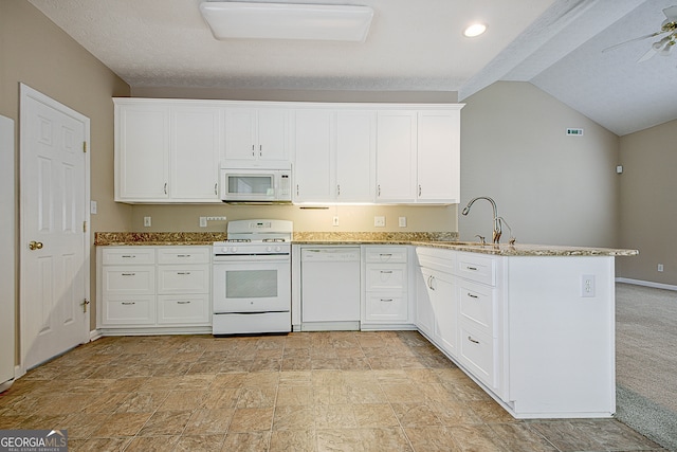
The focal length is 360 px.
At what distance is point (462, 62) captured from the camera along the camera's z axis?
3.63 metres

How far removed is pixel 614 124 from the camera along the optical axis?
22.3 ft

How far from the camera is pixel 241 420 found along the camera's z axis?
1973 mm

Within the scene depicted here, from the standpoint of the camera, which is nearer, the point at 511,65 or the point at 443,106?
the point at 443,106

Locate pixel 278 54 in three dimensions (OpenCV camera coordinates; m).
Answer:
(-0.56, -1.62, 3.43)

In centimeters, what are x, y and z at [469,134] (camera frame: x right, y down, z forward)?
(243, -169, 674)

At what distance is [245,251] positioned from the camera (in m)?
3.57

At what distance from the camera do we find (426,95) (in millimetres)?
4367

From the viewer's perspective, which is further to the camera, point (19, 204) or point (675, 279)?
point (675, 279)

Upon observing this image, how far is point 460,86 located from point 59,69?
13.0 feet

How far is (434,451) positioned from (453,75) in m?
3.60

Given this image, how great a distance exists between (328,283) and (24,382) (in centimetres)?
242

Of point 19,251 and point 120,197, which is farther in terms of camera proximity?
point 120,197

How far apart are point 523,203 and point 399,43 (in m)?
4.80

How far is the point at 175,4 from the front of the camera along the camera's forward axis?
2652mm

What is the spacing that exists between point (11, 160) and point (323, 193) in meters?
2.56

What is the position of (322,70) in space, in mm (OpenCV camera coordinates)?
(-171, -1620, 3781)

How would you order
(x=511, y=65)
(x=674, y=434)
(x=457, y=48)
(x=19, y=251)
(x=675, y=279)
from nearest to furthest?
(x=674, y=434)
(x=19, y=251)
(x=457, y=48)
(x=511, y=65)
(x=675, y=279)

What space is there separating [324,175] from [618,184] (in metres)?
6.39

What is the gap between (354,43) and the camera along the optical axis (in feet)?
10.6

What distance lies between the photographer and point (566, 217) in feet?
22.7

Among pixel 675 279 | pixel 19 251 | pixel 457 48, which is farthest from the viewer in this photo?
pixel 675 279

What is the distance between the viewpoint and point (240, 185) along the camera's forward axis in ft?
12.6
